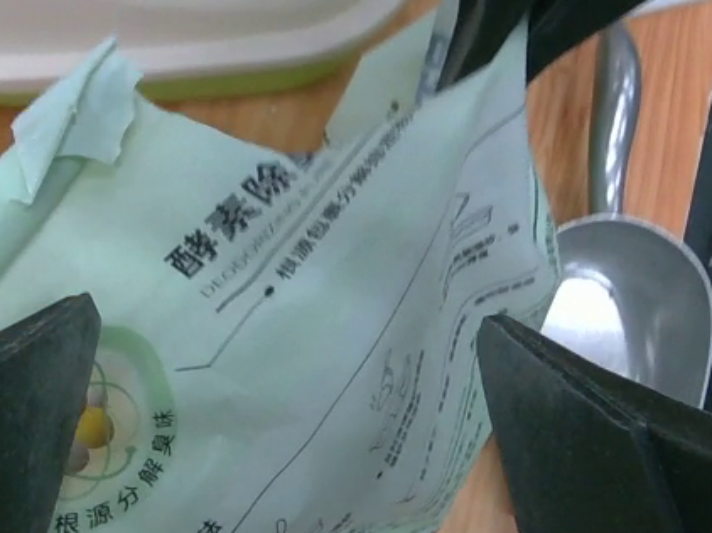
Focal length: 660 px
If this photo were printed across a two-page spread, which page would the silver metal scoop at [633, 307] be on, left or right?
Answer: right
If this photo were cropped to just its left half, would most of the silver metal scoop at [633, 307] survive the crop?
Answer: no
